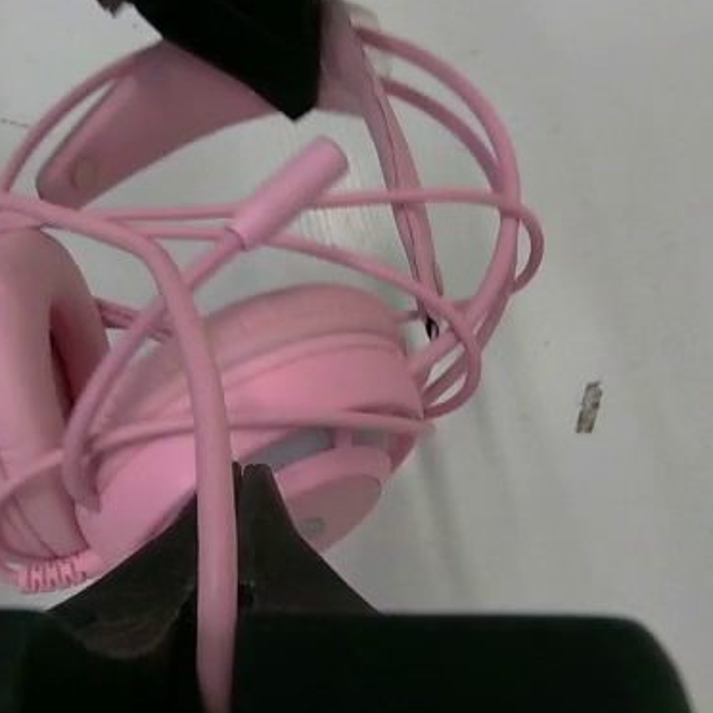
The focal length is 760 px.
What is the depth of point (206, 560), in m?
0.09
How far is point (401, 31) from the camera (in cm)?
49.3
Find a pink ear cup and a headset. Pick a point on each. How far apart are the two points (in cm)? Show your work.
Pink ear cup: pixel (0, 338), depth ~ 20.0 cm
Headset: pixel (137, 443), depth ~ 19.0 cm
Gap across the image ~ 4.7 cm
Depth gap = 20.0 - 19.0 = 1.0 cm
Straight-line distance = sqrt(gap across the image**2 + depth gap**2) = sqrt(4.7**2 + 1.0**2) = 4.8 cm
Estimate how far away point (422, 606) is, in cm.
43.5
